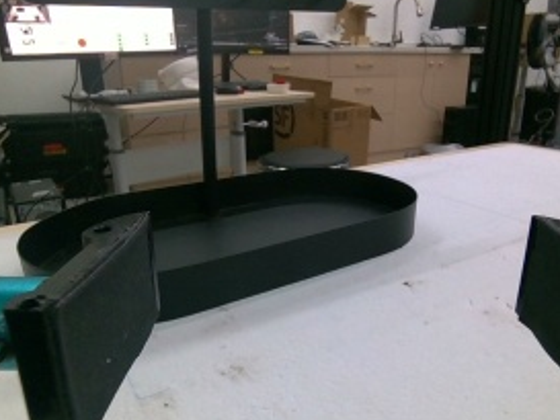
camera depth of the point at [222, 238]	0.35 m
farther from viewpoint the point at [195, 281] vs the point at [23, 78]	the point at [23, 78]
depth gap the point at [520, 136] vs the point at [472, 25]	0.61 m
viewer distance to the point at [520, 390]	0.19 m
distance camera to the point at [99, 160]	2.53 m
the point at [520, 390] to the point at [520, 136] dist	3.88 m
